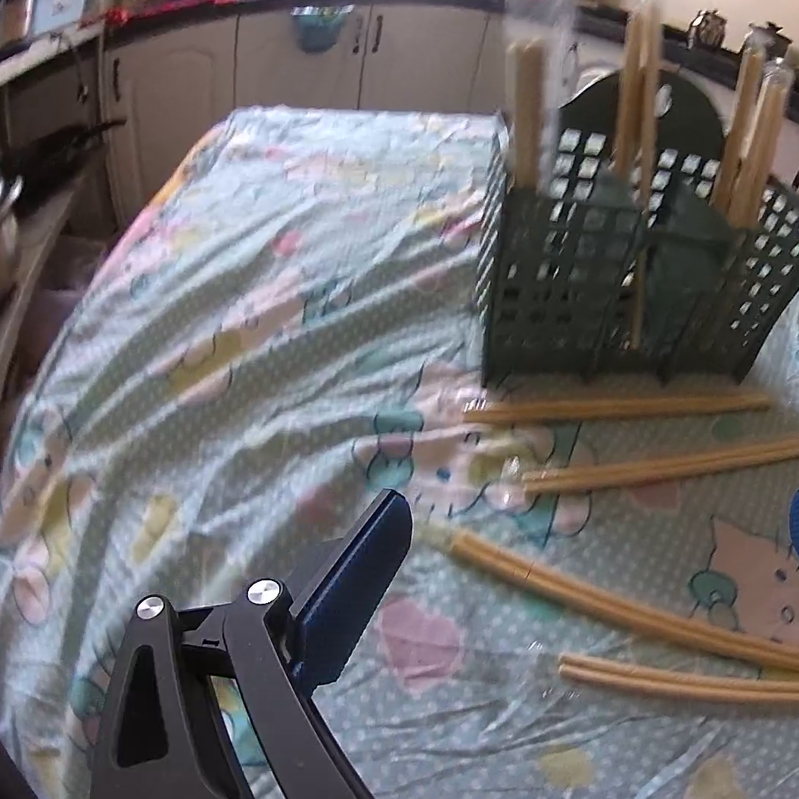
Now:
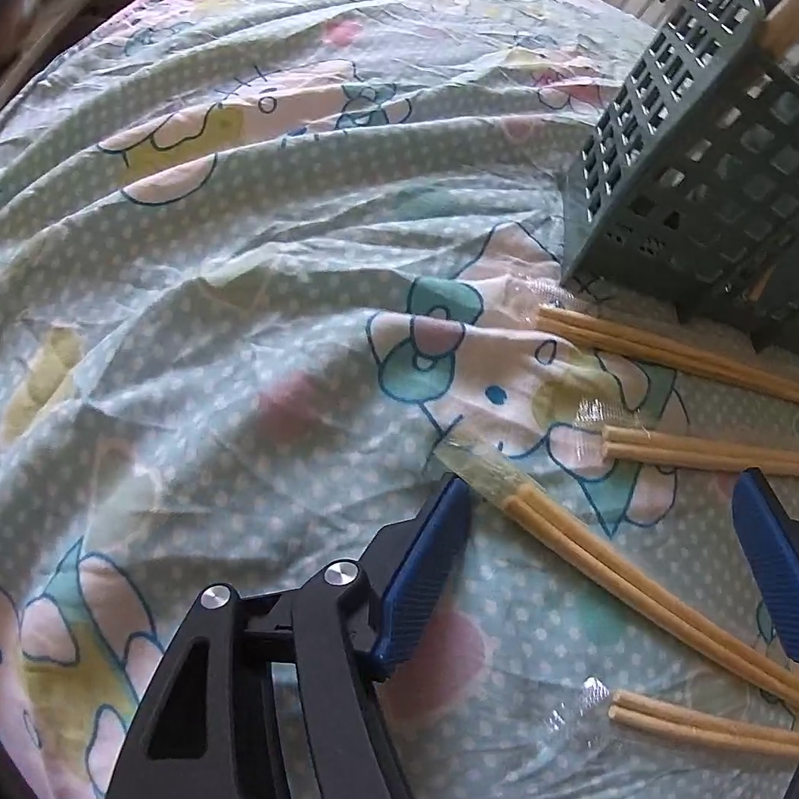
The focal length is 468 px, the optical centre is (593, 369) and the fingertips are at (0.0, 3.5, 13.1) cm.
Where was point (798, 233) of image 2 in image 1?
[631, 288]
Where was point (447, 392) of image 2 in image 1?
[411, 478]
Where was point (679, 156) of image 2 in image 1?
[506, 277]
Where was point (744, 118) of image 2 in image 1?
[534, 234]
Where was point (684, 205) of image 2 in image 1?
[535, 304]
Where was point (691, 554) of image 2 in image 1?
[613, 550]
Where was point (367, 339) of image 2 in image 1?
[353, 458]
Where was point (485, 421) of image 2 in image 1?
[438, 492]
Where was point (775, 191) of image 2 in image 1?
[594, 269]
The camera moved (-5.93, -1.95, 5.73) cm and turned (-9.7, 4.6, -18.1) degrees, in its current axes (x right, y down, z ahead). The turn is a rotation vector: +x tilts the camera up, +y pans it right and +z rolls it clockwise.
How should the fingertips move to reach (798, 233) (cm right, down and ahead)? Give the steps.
In image 1: (631, 288)
Lens distortion: too large to triangulate
Depth ≈ 16.1 cm
Right of the camera ≈ 7.8 cm
Down from the camera ≈ -5.2 cm
From the fingertips = (right, down, depth) - fingertips = (7.8, -5.2, 16.1) - (0.0, 3.5, 13.1) = (7.8, -8.7, 3.0) cm
Between the fingers? no
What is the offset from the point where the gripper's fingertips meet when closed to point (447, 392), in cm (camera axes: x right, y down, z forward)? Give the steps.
In image 1: (411, 478)
Lens distortion: too large to triangulate
Depth ≈ 12.6 cm
Right of the camera ≈ -4.1 cm
Down from the camera ≈ 0.6 cm
From the fingertips = (right, down, depth) - fingertips = (-4.1, 0.6, 12.6) - (0.0, 3.5, 13.1) = (-4.1, -2.9, -0.5) cm
Between the fingers? no
